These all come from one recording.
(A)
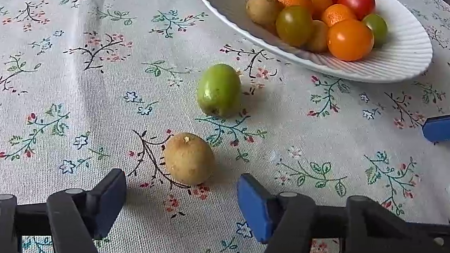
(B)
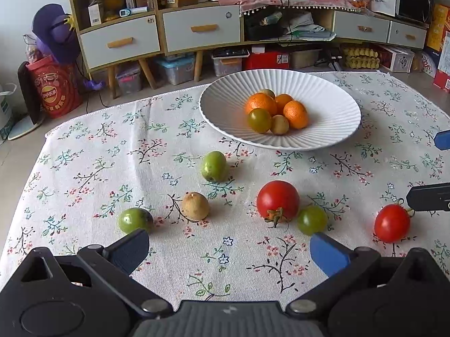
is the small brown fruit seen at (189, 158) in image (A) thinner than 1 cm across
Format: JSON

{"result": false}

